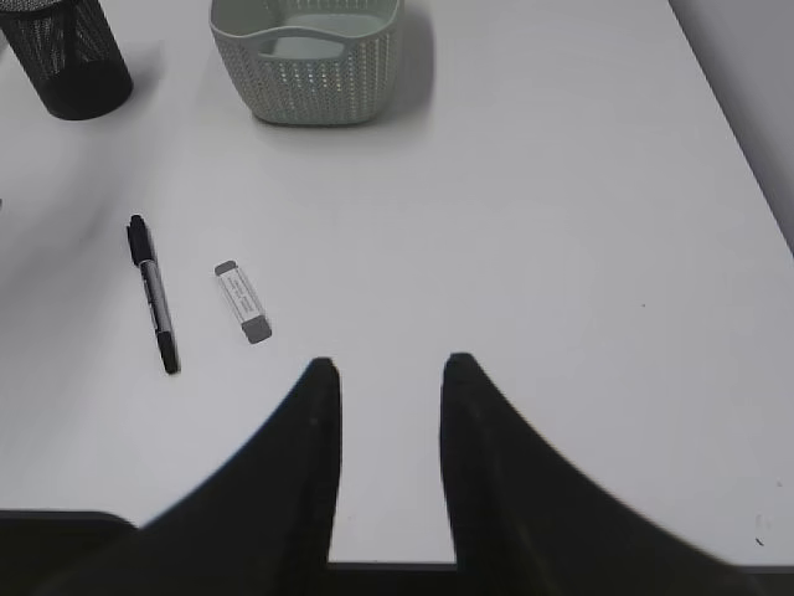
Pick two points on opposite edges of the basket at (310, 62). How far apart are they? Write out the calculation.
Real span ≈ 13.5 cm
Edges: (223, 62), (397, 62)
Span in pixels = 397 - 223 = 174 px
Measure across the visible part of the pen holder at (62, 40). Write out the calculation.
Real span ≈ 7.4 cm
Edges: (24, 69), (110, 32)
Span in pixels = √((110 - 24)² + (69 - 32)²) = 94 px
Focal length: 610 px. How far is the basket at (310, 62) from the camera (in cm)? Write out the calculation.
Distance = focal length × real span / span in pixels = 610 × 13.5 / 174 = 47.3 cm
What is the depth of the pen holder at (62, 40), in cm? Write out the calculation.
Distance = focal length × real span / span in pixels = 610 × 7.4 / 94 = 48.0 cm
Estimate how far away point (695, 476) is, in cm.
33.0
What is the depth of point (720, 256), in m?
0.42
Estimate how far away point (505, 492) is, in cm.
7.5
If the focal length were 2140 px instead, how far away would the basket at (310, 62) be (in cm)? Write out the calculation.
Distance = focal length × real span / span in pixels = 2140 × 13.5 / 174 = 166.0 cm
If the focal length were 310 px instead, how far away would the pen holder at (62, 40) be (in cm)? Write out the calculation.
Distance = focal length × real span / span in pixels = 310 × 7.4 / 94 = 24.4 cm
